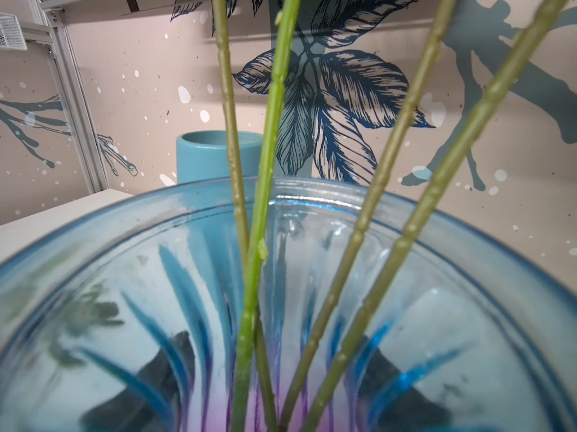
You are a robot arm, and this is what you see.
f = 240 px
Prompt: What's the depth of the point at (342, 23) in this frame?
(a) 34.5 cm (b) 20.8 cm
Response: a

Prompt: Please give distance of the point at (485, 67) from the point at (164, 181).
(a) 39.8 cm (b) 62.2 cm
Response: b

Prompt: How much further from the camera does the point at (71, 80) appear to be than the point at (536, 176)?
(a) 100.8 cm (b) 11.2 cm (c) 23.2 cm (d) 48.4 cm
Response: c

